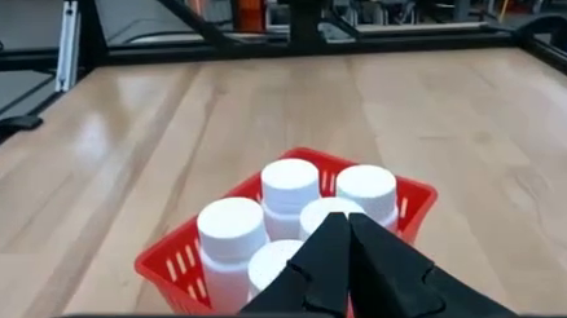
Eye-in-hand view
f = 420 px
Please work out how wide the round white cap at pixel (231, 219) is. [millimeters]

34 millimeters

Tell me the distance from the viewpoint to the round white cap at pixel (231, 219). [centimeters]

22.5 centimeters

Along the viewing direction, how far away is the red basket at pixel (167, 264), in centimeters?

23.6 centimeters

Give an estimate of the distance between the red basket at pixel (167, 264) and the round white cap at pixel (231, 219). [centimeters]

4.8 centimeters

